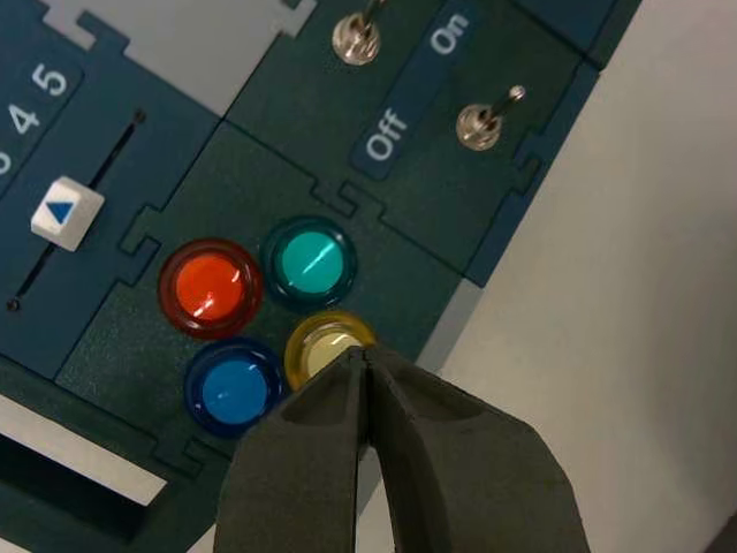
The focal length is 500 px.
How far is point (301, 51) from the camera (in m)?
0.17
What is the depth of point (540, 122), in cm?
18.6
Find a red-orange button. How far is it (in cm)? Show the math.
Pixel: (211, 293)
Edges: (159, 288), (261, 288)
Span in pixels = 261 - 159 = 102 px
Actual span ≈ 3.2 cm
Distance from the camera = focal length × actual span / span in pixels = 500 × 3.2 / 102 = 15.7 cm
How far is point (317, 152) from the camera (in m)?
0.17
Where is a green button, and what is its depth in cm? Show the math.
Pixel: (312, 264)
Edges: (281, 262), (343, 262)
Span in pixels = 343 - 281 = 62 px
Actual span ≈ 2.0 cm
Distance from the camera = focal length × actual span / span in pixels = 500 × 2.0 / 62 = 16.1 cm
